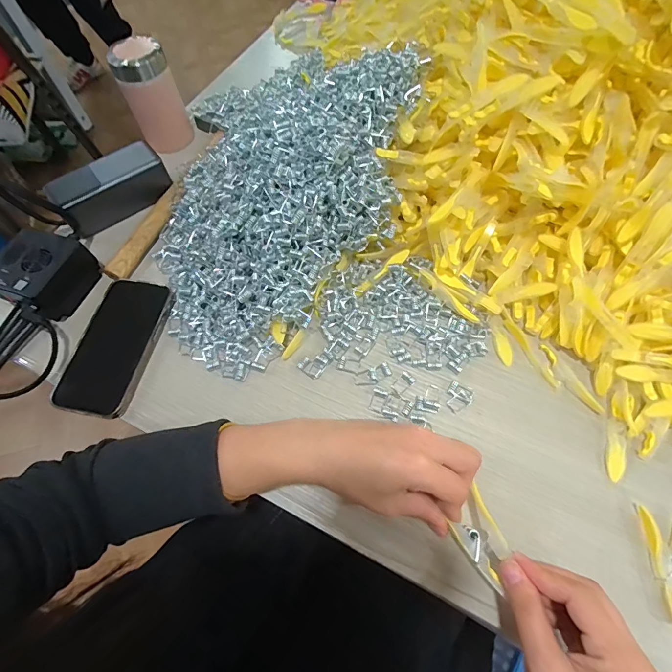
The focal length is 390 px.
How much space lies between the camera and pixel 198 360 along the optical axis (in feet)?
1.25

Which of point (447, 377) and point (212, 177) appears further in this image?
point (212, 177)

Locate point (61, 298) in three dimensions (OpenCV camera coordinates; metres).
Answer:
(-0.282, -0.038, 0.396)

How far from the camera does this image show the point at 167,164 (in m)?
0.48

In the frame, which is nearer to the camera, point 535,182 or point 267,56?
point 535,182

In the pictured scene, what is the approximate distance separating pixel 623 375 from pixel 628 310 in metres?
0.06

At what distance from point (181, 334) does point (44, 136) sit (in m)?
1.78

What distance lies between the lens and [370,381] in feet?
1.22

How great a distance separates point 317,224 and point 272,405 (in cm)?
18.4

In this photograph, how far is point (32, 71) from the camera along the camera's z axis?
1.36 m

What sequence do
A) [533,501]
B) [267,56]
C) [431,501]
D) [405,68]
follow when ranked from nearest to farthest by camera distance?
1. [431,501]
2. [533,501]
3. [405,68]
4. [267,56]

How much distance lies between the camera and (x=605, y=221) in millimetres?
365

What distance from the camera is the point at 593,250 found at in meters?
0.38

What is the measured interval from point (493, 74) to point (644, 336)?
0.943ft

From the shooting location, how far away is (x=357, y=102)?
1.340ft

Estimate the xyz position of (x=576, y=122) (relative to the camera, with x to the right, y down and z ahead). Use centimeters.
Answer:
(23.1, -20.5, 37.0)

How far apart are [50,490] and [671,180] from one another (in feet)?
1.80

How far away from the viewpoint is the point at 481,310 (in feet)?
1.31

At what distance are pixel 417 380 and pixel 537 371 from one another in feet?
0.38

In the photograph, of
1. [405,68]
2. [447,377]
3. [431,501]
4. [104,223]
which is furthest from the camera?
[104,223]

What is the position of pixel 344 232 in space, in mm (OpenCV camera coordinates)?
(8, -107, 398)

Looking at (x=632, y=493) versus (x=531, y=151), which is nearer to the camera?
(x=632, y=493)

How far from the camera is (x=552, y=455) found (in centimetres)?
33.4
